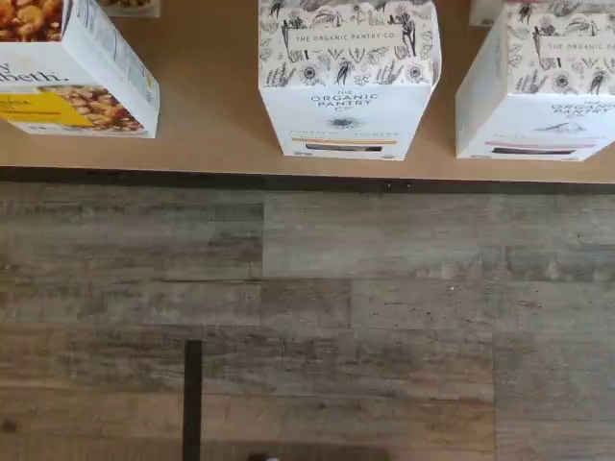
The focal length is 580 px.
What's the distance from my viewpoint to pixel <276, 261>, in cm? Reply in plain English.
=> Its depth is about 63.7 centimeters.
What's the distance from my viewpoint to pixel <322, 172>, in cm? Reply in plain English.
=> Its depth is about 57.8 centimeters.
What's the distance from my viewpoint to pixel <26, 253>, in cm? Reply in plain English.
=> Its depth is about 65.1 centimeters.
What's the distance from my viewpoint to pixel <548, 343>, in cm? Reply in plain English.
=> Its depth is about 61.2 centimeters.
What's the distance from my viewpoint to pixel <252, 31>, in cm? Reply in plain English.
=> Its depth is about 59.4 centimeters.
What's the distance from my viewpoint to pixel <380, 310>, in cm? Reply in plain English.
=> Its depth is about 62.5 centimeters.
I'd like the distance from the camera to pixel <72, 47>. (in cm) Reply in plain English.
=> 40.1 centimeters, roughly.
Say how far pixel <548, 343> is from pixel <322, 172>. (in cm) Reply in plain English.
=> They're about 29.7 centimeters apart.
